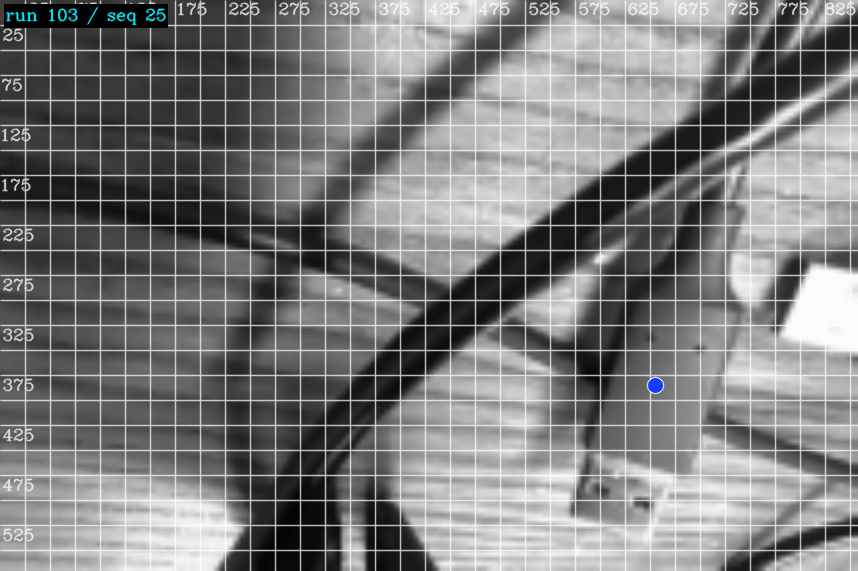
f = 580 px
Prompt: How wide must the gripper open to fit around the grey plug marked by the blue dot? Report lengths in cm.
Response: Approximately 1.6 cm

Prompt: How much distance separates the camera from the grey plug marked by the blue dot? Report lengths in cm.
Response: Approximately 8.5 cm

